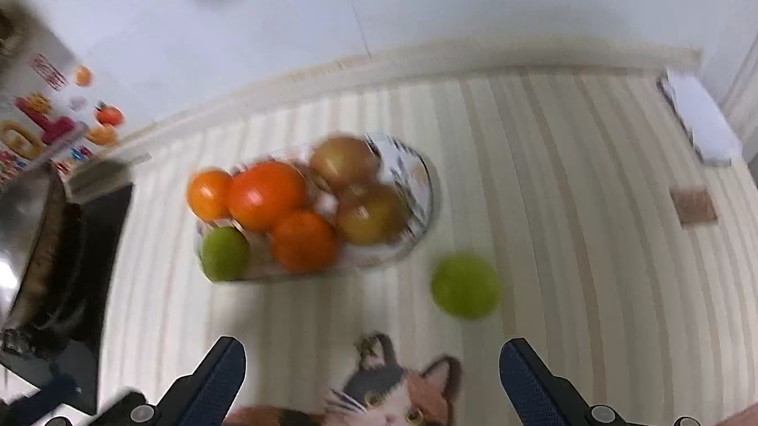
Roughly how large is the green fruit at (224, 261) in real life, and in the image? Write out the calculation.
Actual size ≈ 5.7 cm
Opposite edges: (224, 225), (224, 282)
Size in pixels = 282 − 225 = 57 px
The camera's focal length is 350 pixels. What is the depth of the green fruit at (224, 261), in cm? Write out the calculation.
Distance from the camera = focal length × actual size ÷ size in pixels = 350 × 5.7 ÷ 57 = 35.0 cm
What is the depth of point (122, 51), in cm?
33.2
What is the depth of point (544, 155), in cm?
34.9
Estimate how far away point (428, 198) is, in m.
0.33
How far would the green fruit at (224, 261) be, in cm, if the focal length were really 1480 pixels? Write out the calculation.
Distance from the camera = focal length × actual size ÷ size in pixels = 1480 × 5.7 ÷ 57 = 148.0 cm
